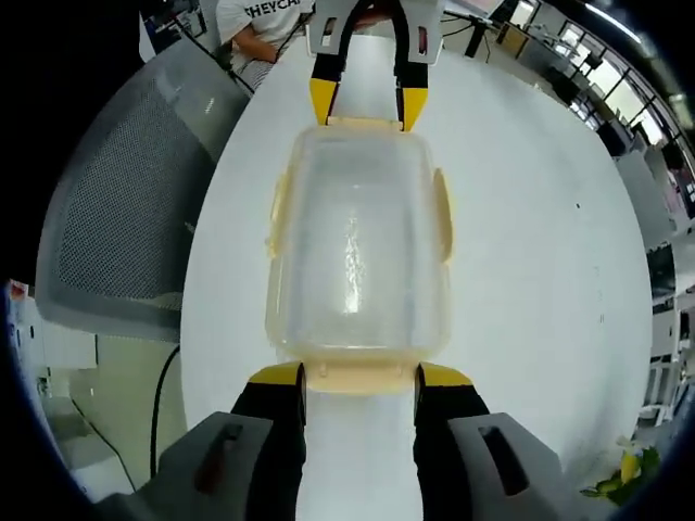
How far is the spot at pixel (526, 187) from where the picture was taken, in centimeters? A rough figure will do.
About 26 centimeters.
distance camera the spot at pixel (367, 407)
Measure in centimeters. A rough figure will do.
About 18 centimeters from the camera.
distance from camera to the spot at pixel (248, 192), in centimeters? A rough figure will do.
Roughly 23 centimeters from the viewpoint.
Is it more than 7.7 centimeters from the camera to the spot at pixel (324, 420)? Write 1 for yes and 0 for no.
1
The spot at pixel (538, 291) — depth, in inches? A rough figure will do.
It's roughly 9 inches from the lens.
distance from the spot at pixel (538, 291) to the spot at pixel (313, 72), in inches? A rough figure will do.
They're about 13 inches apart.
